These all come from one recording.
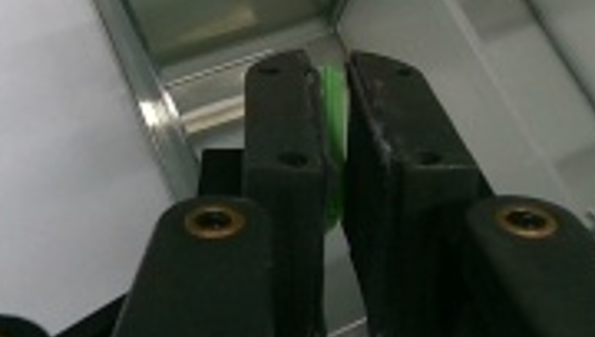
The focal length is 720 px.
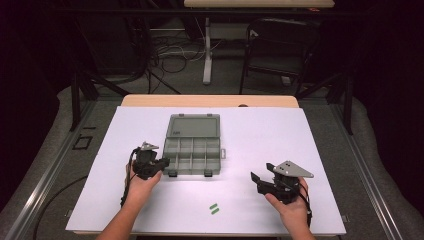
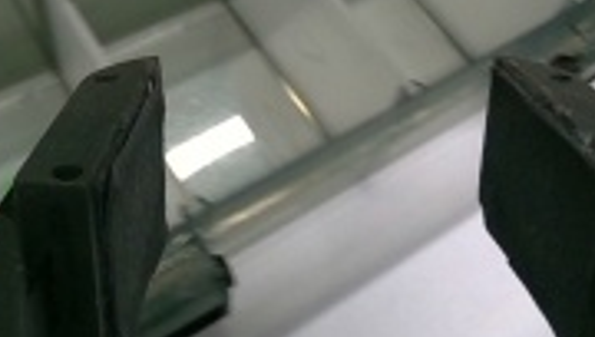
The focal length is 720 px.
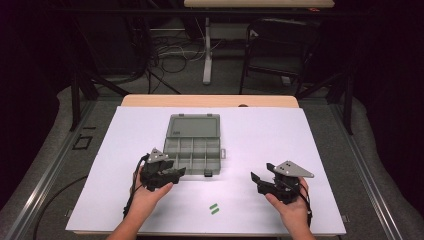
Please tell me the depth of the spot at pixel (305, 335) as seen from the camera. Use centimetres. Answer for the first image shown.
8.1cm

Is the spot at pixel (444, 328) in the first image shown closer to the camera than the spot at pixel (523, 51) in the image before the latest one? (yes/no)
yes

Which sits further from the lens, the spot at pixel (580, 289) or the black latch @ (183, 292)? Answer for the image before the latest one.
the black latch @ (183, 292)

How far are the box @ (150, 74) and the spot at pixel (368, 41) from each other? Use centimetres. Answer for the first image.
5.6cm

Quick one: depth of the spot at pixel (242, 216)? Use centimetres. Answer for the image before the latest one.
12.8cm

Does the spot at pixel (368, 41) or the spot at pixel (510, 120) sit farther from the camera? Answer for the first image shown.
the spot at pixel (368, 41)

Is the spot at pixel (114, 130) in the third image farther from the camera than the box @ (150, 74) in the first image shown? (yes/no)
no

